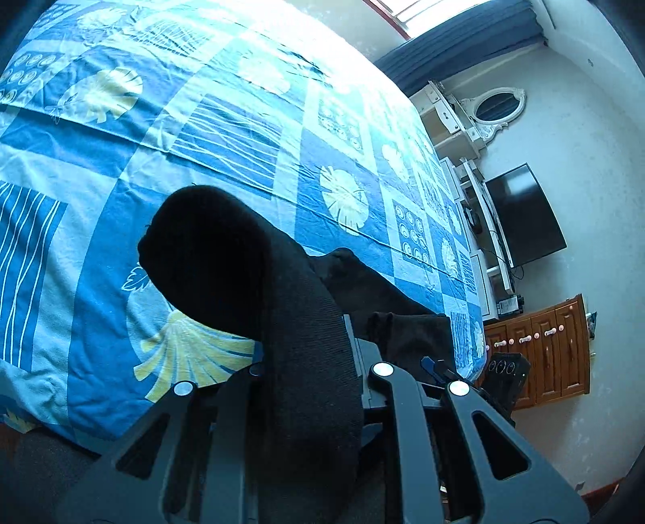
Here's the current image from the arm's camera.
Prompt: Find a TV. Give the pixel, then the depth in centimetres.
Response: (x=524, y=217), 147.0 cm

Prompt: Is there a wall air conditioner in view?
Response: Nope

